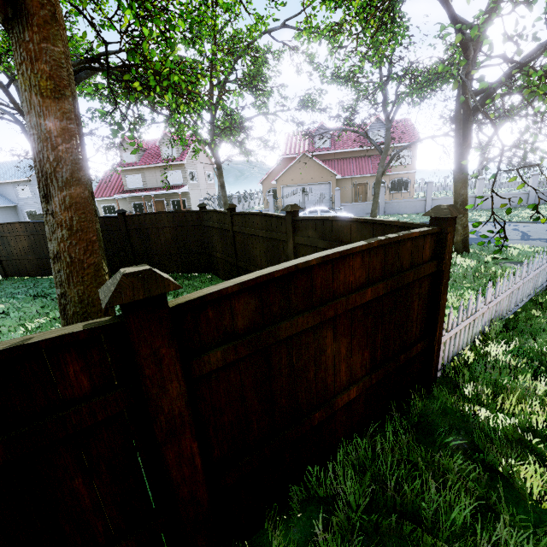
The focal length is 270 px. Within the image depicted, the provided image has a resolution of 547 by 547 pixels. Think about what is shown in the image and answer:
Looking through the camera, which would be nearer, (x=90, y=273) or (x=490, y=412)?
(x=90, y=273)

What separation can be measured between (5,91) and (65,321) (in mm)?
28820

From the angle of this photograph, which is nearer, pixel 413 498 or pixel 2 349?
pixel 2 349

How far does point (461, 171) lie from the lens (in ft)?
31.7

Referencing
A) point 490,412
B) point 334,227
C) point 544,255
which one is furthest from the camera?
point 544,255

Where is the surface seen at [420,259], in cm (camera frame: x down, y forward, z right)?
(-16, 307, 165)

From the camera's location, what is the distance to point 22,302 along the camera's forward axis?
8445 millimetres

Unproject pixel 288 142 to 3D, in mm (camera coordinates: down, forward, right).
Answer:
(-16564, 34531, 1888)

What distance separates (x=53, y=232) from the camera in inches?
108

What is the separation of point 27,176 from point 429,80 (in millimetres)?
44897

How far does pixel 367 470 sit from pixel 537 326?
4773mm

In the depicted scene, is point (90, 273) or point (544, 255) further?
point (544, 255)

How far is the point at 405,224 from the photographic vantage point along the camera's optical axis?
3.49m

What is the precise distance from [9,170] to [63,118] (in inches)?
1986

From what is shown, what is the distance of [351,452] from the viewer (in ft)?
10.2

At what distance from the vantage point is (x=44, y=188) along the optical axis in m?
2.65

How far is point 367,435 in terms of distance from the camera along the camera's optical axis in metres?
3.06

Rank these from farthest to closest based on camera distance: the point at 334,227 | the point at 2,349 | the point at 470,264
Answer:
the point at 470,264 > the point at 334,227 > the point at 2,349

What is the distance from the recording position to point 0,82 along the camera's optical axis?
19.8 metres

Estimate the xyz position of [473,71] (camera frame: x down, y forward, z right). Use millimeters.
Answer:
(-2971, 4020, 2933)

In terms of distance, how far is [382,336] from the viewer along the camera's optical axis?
296 cm

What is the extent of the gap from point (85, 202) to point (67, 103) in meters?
0.93

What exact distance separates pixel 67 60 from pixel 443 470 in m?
5.55
